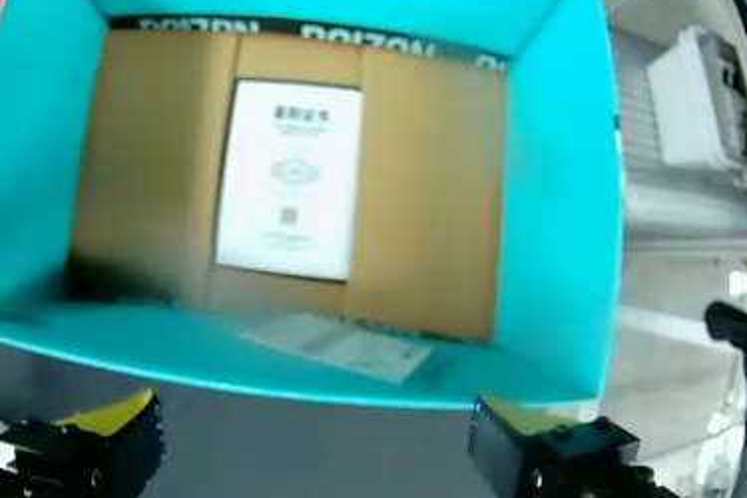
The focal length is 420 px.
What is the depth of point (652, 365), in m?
0.431
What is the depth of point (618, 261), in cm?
19.6
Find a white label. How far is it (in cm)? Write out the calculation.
Location: (289, 172)
Edge pixels: (281, 273), (299, 84)
Size in the image = sqrt((299 - 281)**2 + (273 - 84)**2) = 190 px
True size ~ 16.1 cm
Depth = focal length * true size / size in the image = 420 * 16.1 / 190 = 35.6 cm
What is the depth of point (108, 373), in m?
0.347
